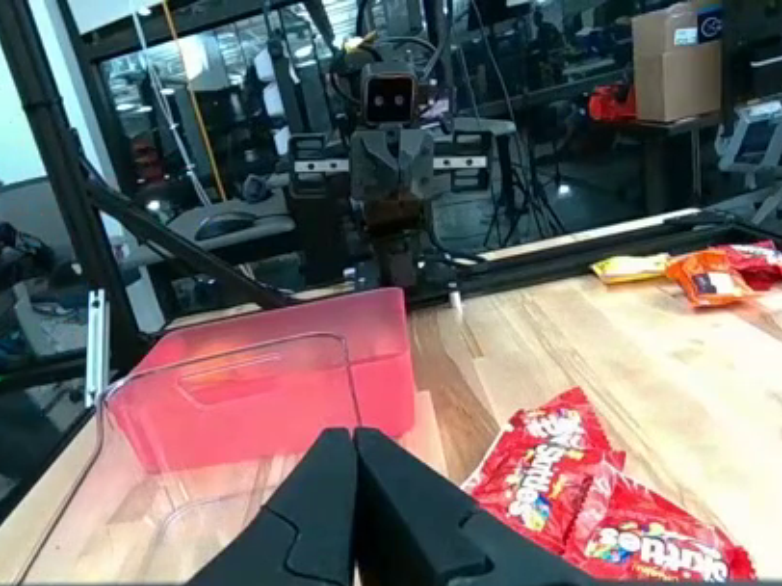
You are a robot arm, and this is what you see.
Prompt: Should the red candy packet @ (640, 540) be slid right or left to be centred horizontally, assuming the camera doesn't move?
Response: left

Prompt: In this wrist-camera image, is the orange packet @ (703, 272) closer to the camera than the red candy packet @ (640, 540) or farther from it?
Response: farther

Prompt: With an aperture of 2.8 cm, is the gripper too narrow for the orange packet @ (703, 272)? Yes or no?
Response: yes

Prompt: Move the orange packet @ (703, 272), not the camera: which way, horizontally, gets it centred in the image?
Response: left

Prompt: quick one: in the image, would the red candy packet @ (640, 540) go down or up to get to the orange packet @ (703, 272)?
Response: up

